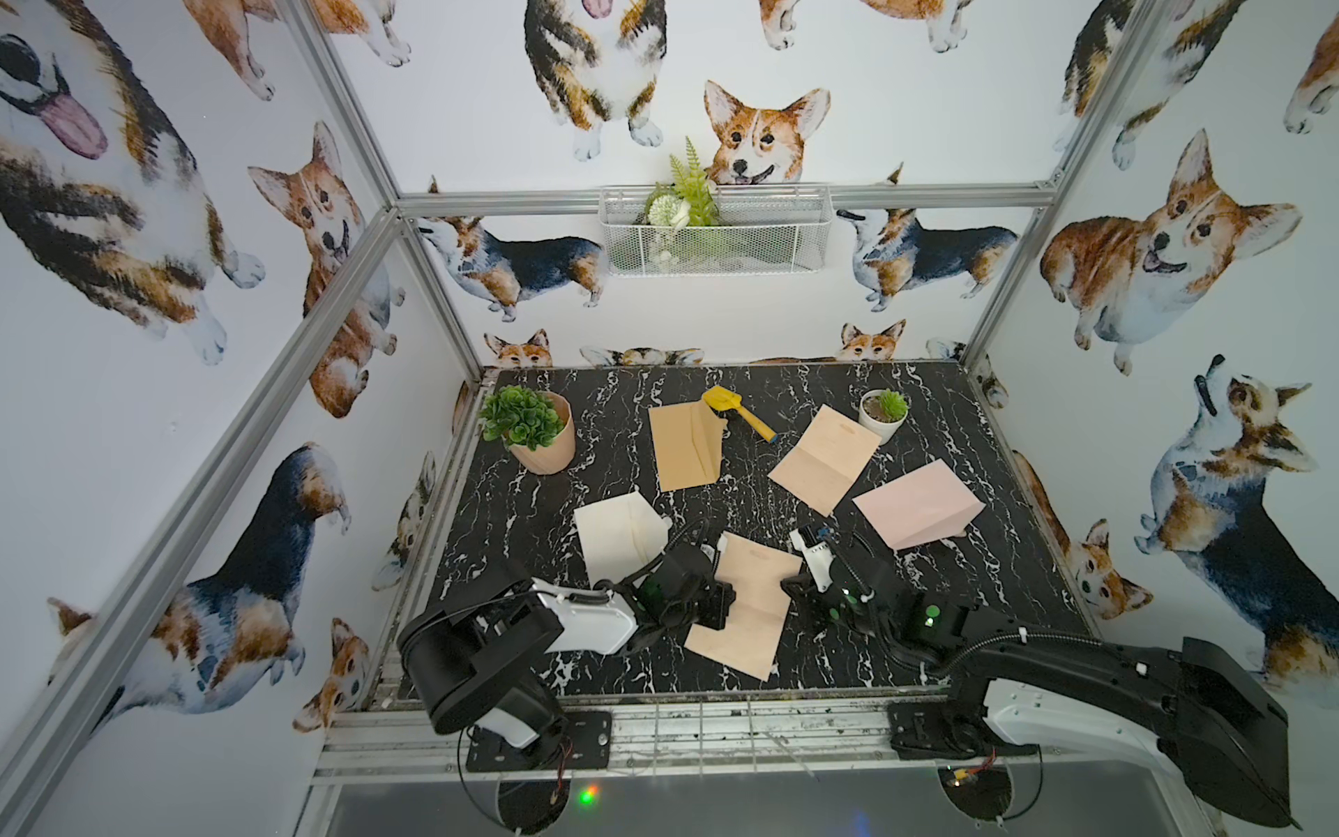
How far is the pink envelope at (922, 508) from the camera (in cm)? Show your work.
Real size ≈ 14.6 cm
Edge pixels: (906, 474), (939, 543)
Apparent size = √((939 − 906)² + (543 − 474)²) = 76 px
Focal length ≈ 520 px
Depth = focal length × real size / apparent size = 520 × 14.6 / 76 = 99.9 cm
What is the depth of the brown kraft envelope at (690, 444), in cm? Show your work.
Real size ≈ 14.9 cm
Edge pixels: (654, 449), (725, 439)
Apparent size = √((725 − 654)² + (449 − 439)²) = 72 px
Depth = focal length × real size / apparent size = 520 × 14.9 / 72 = 107.6 cm
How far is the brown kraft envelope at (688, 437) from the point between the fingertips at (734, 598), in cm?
35.3
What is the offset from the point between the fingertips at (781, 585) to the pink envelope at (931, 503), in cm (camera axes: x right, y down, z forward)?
32.0, -9.4, 19.5
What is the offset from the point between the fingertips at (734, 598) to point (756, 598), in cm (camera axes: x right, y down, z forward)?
3.7, 0.3, 0.6
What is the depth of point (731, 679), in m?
0.811
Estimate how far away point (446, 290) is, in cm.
109.3
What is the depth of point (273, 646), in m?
0.664
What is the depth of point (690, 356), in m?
1.267
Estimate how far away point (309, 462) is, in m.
0.730
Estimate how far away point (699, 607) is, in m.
0.772
